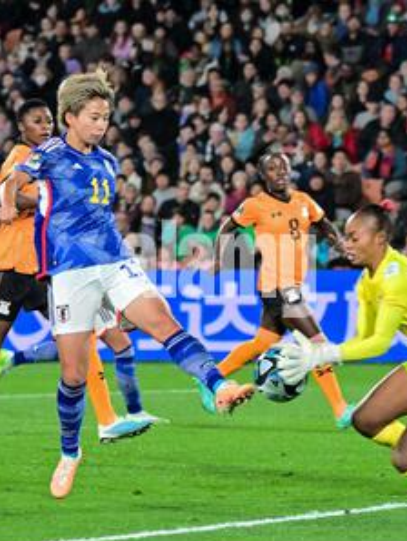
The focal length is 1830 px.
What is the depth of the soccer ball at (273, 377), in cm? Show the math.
Edges: (260, 354), (295, 398)
Actual size ≈ 31.1 cm
Size in pixels = √((295 - 260)² + (398 - 354)²) = 56 px
Depth = focal length · actual size / size in pixels = 1830 · 31.1 / 56 = 1016.3 cm
